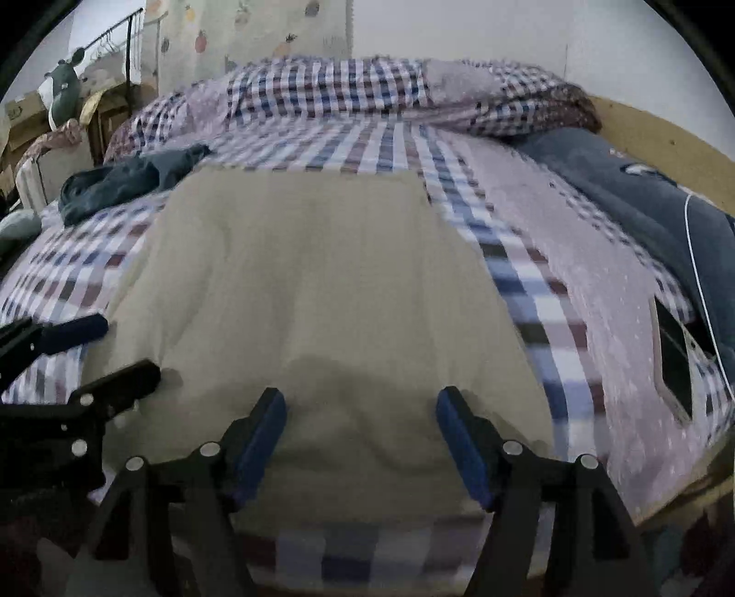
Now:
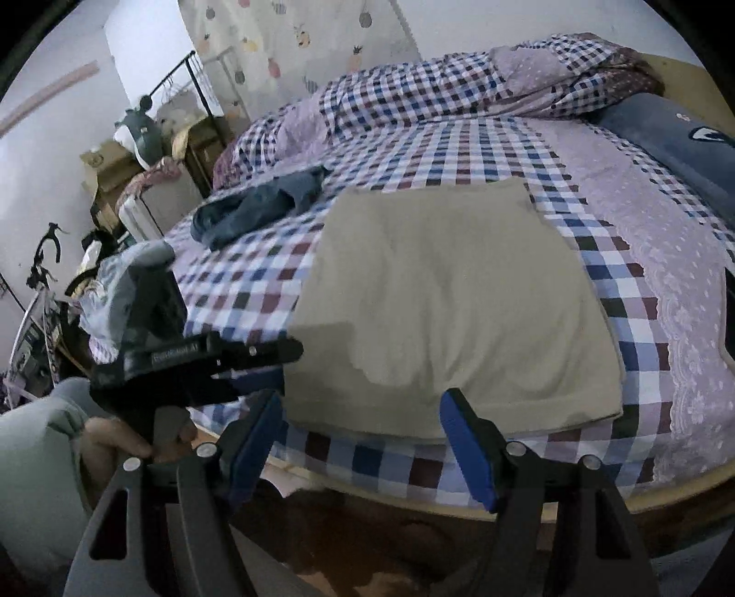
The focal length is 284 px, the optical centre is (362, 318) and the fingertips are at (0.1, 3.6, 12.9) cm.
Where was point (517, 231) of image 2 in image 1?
[404, 228]
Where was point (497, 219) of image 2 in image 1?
[379, 212]
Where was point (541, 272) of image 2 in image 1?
[431, 279]
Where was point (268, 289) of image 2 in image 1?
[92, 278]
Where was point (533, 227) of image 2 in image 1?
[427, 226]
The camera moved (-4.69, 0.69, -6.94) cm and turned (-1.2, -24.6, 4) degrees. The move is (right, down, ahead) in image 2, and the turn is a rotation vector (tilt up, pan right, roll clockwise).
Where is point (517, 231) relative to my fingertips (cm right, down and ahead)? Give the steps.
Match in image 1: (404, 228)
Lens distortion: too large to triangulate
Depth by eye ≈ 24.5 cm
Right of the camera ≈ 15.5 cm
Down from the camera ≈ -8.7 cm
Offset = (right, down, depth) - fingertips = (15.5, -8.7, 24.5) - (0.1, 3.6, 12.9) = (15.4, -12.3, 11.6) cm
Is that point where the fingertips would close? no
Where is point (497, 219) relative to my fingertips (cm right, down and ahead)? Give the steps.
Match in image 1: (379, 212)
Lens distortion: too large to triangulate
Depth by eye ≈ 27.0 cm
Right of the camera ≈ 14.6 cm
Down from the camera ≈ -10.7 cm
Offset = (right, down, depth) - fingertips = (14.6, -10.7, 27.0) - (0.1, 3.6, 12.9) = (14.5, -14.3, 14.1) cm
Is that point where the fingertips would close? no
